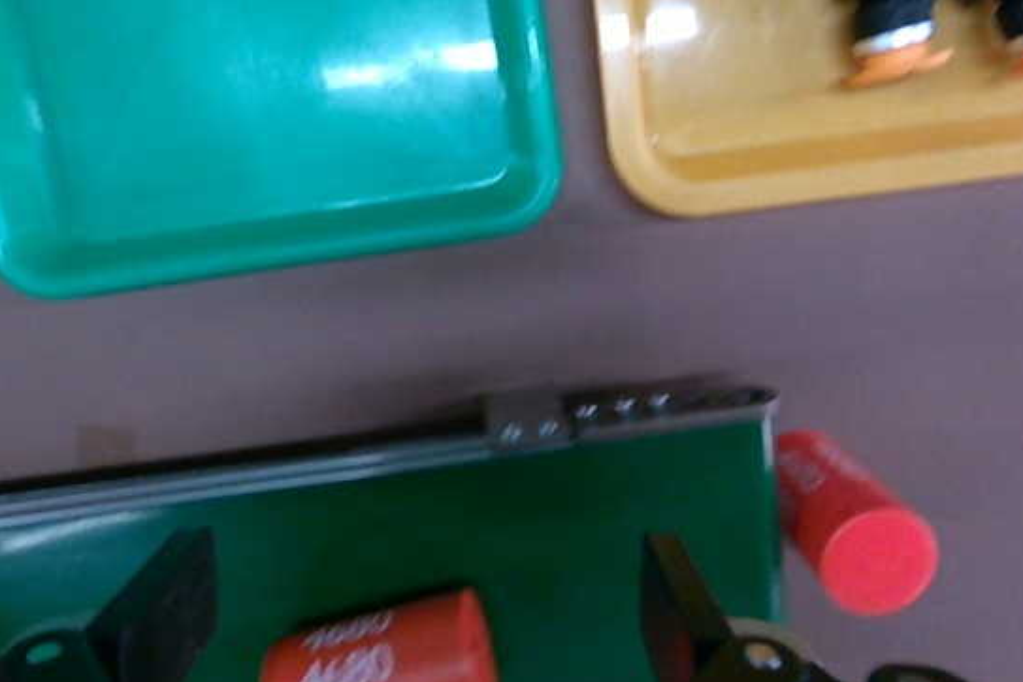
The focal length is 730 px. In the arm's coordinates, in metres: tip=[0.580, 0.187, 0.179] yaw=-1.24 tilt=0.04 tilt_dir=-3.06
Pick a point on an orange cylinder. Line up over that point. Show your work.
Orange cylinder: at (409, 669)
Where the gripper would land: (460, 354)
Error right in the image ≈ -0.017 m
Error up in the image ≈ -0.097 m
Image right, in the arm's axes = (cos(yaw), sin(yaw)) = (cos(-1.24), sin(-1.24)) = (0.325, -0.946)
Image up, in the arm's axes = (-sin(yaw), cos(yaw)) = (0.946, 0.325)
Move = error right × image right + error up × image up = -0.017 × (0.325, -0.946) + (-0.097) × (0.946, 0.325) = (-0.097, -0.015) m
New position = tip + move = (0.580, 0.187) + (-0.097, -0.015) = (0.483, 0.172) m
Distance to move = √((-0.097)² + (-0.015)²) = 0.098 m
Already lined up (within 0.02 m)? 0.098 ≥ 0.02, so no
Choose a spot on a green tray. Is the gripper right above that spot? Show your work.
Green tray: at (225, 53)
Where the gripper would land: (460, 354)
Error right in the image ≈ -0.102 m
Error up in the image ≈ 0.138 m
Image right, in the arm's axes = (cos(yaw), sin(yaw)) = (cos(-1.24), sin(-1.24)) = (0.325, -0.946)
Image up, in the arm's axes = (-sin(yaw), cos(yaw)) = (0.946, 0.325)
Move = error right × image right + error up × image up = -0.102 × (0.325, -0.946) + 0.138 × (0.946, 0.325) = (0.097, 0.141) m
New position = tip + move = (0.580, 0.187) + (0.097, 0.141) = (0.677, 0.328) m
Distance to move = √(0.097² + 0.141²) = 0.171 m
Lined up (within 0.02 m)? 0.171 ≥ 0.02, so no
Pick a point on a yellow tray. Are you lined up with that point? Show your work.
Yellow tray: at (724, 25)
Where the gripper would land: (460, 354)
Error right in the image ≈ 0.118 m
Error up in the image ≈ 0.149 m
Image right, in the arm's axes = (cos(yaw), sin(yaw)) = (cos(-1.24), sin(-1.24)) = (0.325, -0.946)
Image up, in the arm's axes = (-sin(yaw), cos(yaw)) = (0.946, 0.325)
Move = error right × image right + error up × image up = 0.118 × (0.325, -0.946) + 0.149 × (0.946, 0.325) = (0.179, -0.063) m
New position = tip + move = (0.580, 0.187) + (0.179, -0.063) = (0.759, 0.124) m
Distance to move = √(0.179² + (-0.063)²) = 0.190 m
Lined up (within 0.02 m)? 0.190 ≥ 0.02, so no
